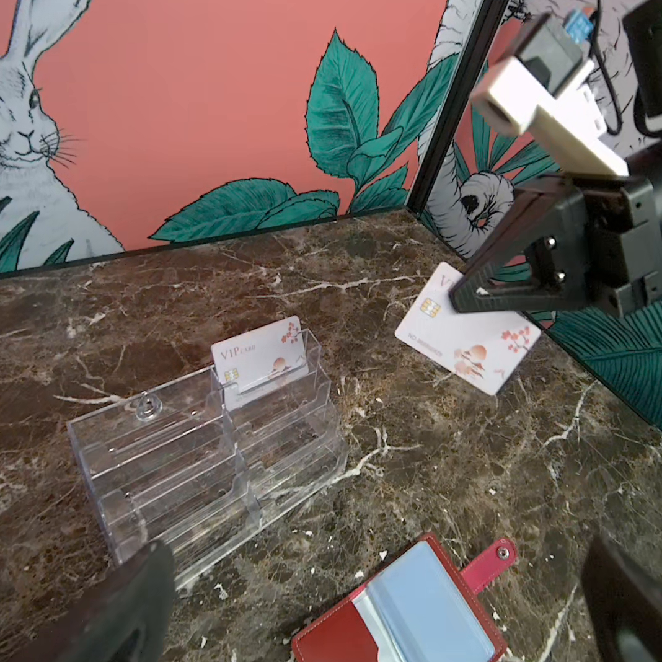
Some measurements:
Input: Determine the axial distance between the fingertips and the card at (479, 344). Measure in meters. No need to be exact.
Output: 0.18 meters
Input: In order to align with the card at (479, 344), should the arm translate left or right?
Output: right
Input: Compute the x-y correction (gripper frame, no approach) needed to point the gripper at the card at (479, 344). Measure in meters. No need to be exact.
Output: right: 0.07 meters, down: 0.05 meters
